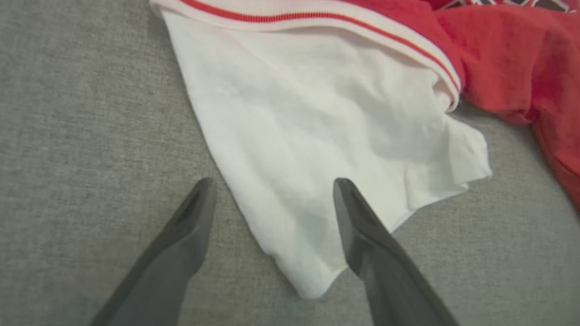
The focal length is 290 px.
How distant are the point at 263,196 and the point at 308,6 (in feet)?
0.28

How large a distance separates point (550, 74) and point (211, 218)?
7.79 inches

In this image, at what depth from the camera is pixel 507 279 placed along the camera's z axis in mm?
168

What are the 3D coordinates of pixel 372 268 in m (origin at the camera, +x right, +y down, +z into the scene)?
(0.021, 0.027, 0.076)

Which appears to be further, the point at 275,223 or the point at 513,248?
the point at 513,248

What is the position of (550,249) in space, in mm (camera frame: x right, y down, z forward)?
(165, 55, 191)

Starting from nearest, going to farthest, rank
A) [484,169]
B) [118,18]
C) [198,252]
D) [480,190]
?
[198,252] → [118,18] → [484,169] → [480,190]

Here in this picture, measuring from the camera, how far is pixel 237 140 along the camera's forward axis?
0.374 ft

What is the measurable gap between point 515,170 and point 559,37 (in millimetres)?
76

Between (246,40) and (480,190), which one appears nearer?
(246,40)

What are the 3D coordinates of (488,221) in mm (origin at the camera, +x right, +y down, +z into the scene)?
(110, 33, 168)

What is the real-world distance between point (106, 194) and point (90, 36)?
0.06 m

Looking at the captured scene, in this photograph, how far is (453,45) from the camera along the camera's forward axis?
0.499 feet

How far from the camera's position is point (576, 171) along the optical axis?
19.3 centimetres

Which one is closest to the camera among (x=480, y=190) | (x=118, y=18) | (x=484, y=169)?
(x=118, y=18)

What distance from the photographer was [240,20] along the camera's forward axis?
12.3cm

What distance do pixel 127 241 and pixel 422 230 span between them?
0.13 metres

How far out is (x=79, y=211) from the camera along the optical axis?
0.09m

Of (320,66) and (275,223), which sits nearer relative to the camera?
(275,223)

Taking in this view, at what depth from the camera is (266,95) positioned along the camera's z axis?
0.400 feet

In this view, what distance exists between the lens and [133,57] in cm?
10.7

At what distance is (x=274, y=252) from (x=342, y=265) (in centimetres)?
3.0

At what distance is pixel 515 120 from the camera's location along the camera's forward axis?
0.19 meters
